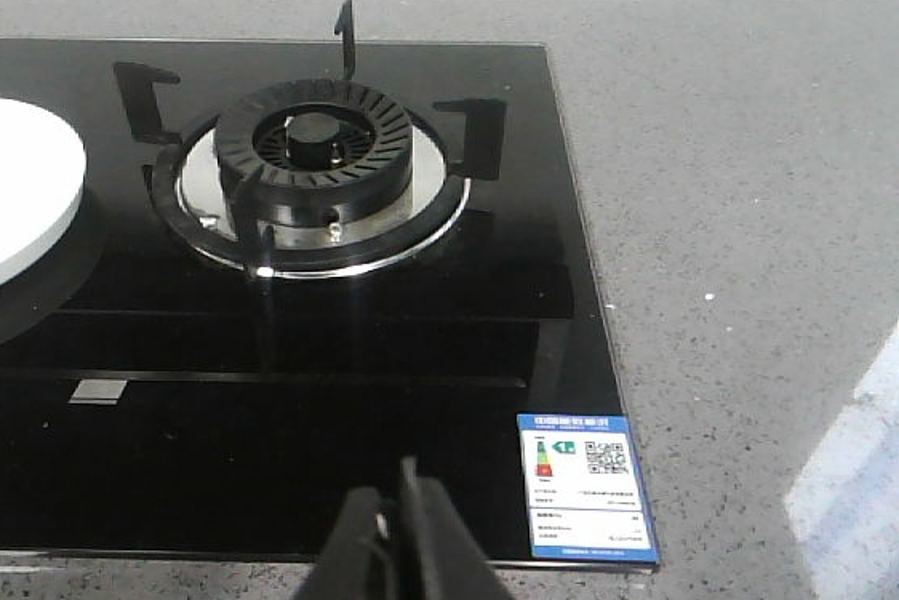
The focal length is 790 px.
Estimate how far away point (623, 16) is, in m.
0.613
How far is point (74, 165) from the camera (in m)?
0.438
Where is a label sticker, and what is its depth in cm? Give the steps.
Position in the image: (587, 508)
Edge pixels: (527, 494), (642, 483)
Apparent size = sqrt((642 - 527)^2 + (494 - 483)^2) = 116 px
Real size ≈ 4.6 cm
Distance from the camera = focal length * real size / apparent size = 790 * 4.6 / 116 = 31.3 cm
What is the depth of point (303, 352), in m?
0.364
